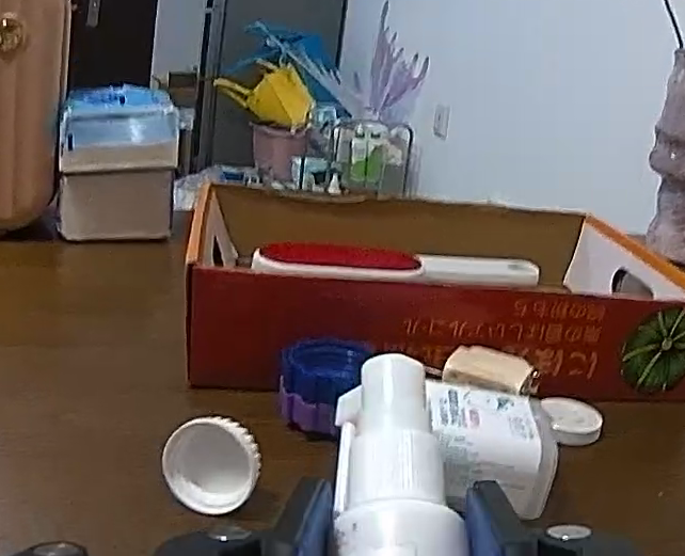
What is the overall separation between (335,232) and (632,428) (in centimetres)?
30.0

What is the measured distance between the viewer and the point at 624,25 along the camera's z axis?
1.35 meters

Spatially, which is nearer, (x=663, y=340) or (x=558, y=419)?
(x=558, y=419)

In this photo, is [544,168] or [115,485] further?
[544,168]

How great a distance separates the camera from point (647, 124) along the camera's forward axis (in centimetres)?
129.4

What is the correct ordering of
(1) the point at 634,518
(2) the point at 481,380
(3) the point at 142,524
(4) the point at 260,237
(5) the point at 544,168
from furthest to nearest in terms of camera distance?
1. (5) the point at 544,168
2. (4) the point at 260,237
3. (2) the point at 481,380
4. (1) the point at 634,518
5. (3) the point at 142,524

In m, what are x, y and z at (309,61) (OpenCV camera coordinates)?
(-0.122, -0.773, 2.781)

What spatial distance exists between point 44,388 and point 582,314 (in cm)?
31.2

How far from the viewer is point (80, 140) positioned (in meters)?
0.64

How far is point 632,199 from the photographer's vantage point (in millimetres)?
1346

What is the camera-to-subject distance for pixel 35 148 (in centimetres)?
63.8

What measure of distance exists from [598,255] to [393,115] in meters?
1.99

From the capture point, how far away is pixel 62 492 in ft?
1.08

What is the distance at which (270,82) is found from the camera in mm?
2889

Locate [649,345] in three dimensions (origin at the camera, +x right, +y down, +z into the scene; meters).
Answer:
(0.191, 0.041, 0.470)

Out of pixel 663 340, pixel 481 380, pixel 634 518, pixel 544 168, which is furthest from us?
pixel 544 168

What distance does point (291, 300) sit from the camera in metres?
0.43

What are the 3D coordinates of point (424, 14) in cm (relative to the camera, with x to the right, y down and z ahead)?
(24.2, -81.2, 235.5)

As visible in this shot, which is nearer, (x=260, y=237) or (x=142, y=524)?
(x=142, y=524)

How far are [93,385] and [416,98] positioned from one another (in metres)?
2.08

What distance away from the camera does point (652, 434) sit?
441 millimetres

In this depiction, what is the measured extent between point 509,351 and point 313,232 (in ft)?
0.79

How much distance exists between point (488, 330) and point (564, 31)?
4.236 ft
